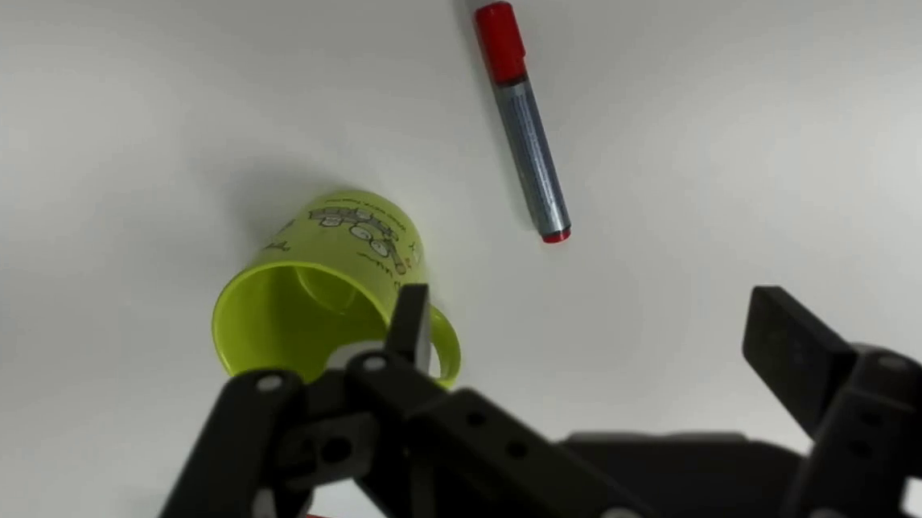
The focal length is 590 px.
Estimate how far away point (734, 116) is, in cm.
30.9
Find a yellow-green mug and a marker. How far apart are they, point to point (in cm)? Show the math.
Yellow-green mug: at (305, 304), depth ≈ 34.7 cm
Marker: at (495, 16), depth ≈ 28.1 cm
Gap across the image ≈ 18.2 cm
Depth gap = 34.7 - 28.1 = 6.6 cm
Distance = √(gap across the image² + depth gap²) = √(18.2² + 6.6²) = 19.4 cm
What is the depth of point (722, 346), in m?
0.363
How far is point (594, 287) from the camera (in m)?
0.353
